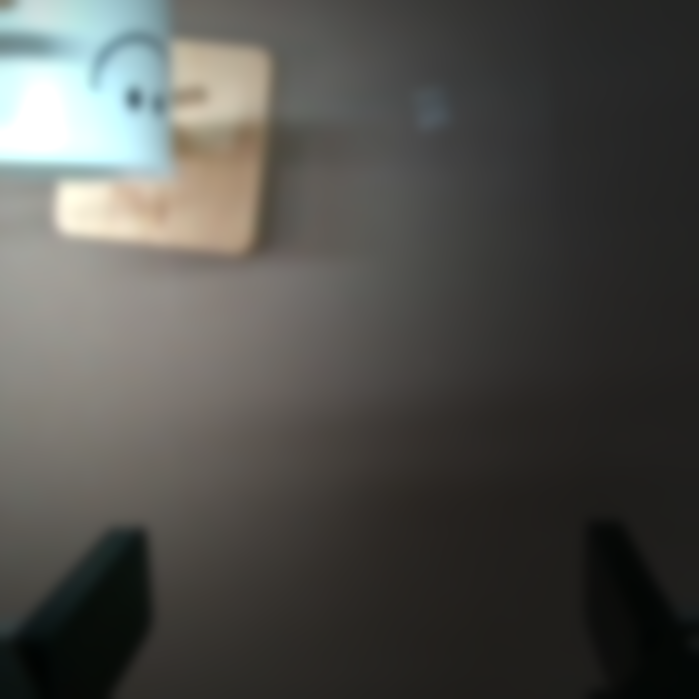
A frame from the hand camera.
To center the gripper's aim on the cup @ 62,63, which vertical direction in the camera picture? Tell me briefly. Up.
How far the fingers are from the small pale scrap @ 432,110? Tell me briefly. Around 17.3in, I'd say.
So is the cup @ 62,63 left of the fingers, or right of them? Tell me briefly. Looks like left.
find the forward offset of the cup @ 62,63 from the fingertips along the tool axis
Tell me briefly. Close to 5.3in.
